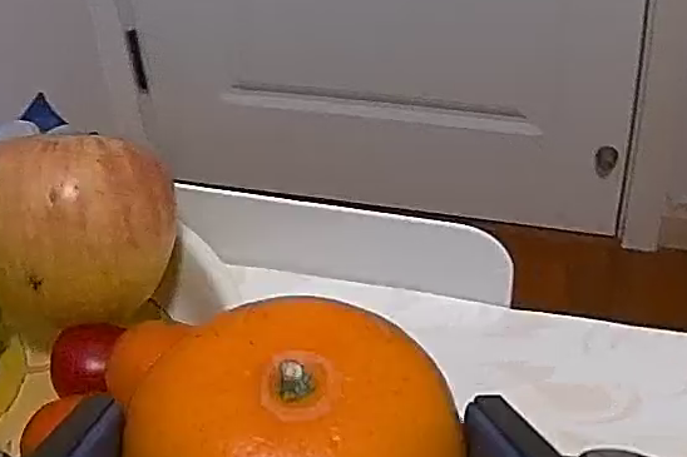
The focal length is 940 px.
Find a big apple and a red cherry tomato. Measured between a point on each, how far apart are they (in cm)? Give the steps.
Big apple: pixel (69, 231), depth ≈ 27.8 cm
Red cherry tomato: pixel (85, 358), depth ≈ 29.5 cm
Difference in the image plane ≈ 4.2 cm
Depth difference = 29.5 - 27.8 = 1.7 cm
Total distance = √(difference in the image plane² + depth difference²) = √(4.2² + 1.7²) = 4.5 cm
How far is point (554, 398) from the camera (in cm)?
29.8
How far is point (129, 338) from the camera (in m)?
0.276
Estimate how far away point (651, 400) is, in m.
0.292
